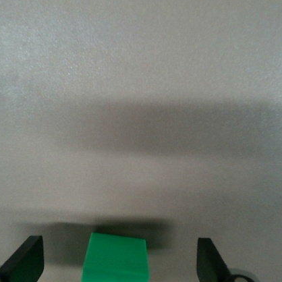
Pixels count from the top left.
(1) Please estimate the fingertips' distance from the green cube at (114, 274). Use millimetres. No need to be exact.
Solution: 37 millimeters
